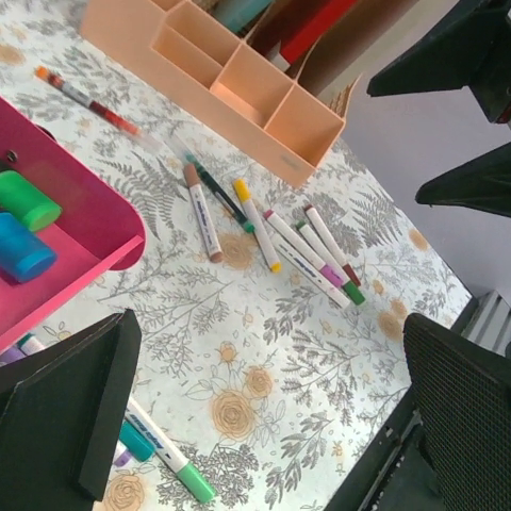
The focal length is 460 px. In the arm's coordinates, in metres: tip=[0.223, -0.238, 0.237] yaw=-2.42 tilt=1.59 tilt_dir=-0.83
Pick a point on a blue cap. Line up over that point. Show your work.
Blue cap: pixel (4, 238)
Spot straight below the gripper: (82, 484)
Gap right in the picture ~ -0.090 m
Gap up in the picture ~ 0.066 m
Picture right, in the arm's axes = (cos(yaw), sin(yaw)) = (cos(-2.42), sin(-2.42)) = (-0.751, -0.661)
Picture up, in the arm's axes = (-sin(yaw), cos(yaw)) = (0.661, -0.751)
Move = gap right * picture right + gap up * picture up = -0.090 * (-0.751, -0.661) + 0.066 * (0.661, -0.751) = (0.111, 0.010) m
Target = tip + move = (0.223, -0.238) + (0.111, 0.010) = (0.334, -0.228) m
Length of the move = sqrt(0.111**2 + 0.010**2) = 0.111 m
Already lined up (within 0.02 m)? 0.111 >= 0.02, so no
